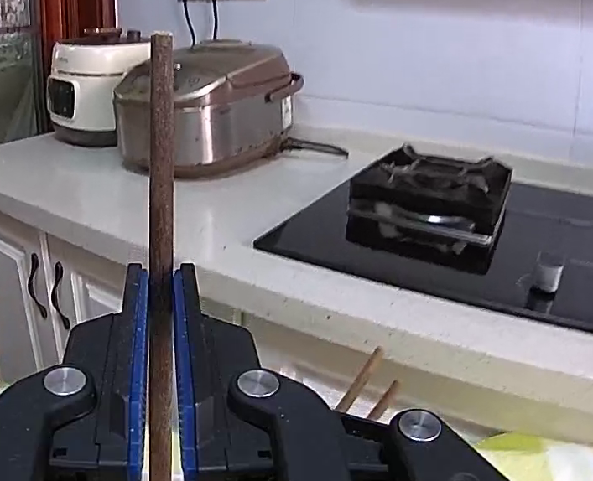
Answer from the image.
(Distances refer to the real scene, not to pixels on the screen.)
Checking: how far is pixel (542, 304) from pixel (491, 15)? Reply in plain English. 59.7 cm or so.
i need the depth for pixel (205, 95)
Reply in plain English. 78.8 cm, roughly.
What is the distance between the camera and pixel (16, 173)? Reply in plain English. The camera is 86.2 cm from pixel (16, 173).
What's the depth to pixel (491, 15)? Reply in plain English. Around 85.9 cm.
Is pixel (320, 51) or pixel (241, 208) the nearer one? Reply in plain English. Looks like pixel (241, 208).
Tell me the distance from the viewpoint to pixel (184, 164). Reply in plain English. 83.3 cm from the camera.
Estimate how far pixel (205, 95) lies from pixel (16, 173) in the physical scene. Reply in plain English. roughly 40.4 cm
